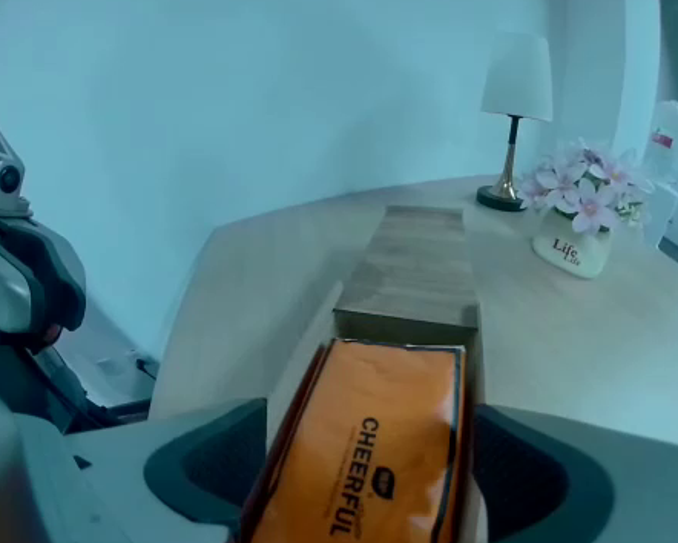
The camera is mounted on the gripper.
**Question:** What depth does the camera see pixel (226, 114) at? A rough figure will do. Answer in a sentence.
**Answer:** The image puts pixel (226, 114) at a depth of 473 mm.

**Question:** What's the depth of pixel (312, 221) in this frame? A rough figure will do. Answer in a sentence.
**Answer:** Pixel (312, 221) lies at roughly 514 mm from the camera.

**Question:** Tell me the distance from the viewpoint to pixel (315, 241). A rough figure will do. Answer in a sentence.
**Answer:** Relative to the camera, pixel (315, 241) sits at a depth of 433 mm.

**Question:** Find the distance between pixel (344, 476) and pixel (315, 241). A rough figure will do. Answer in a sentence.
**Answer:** Pixel (344, 476) and pixel (315, 241) sit about 385 mm from each other.

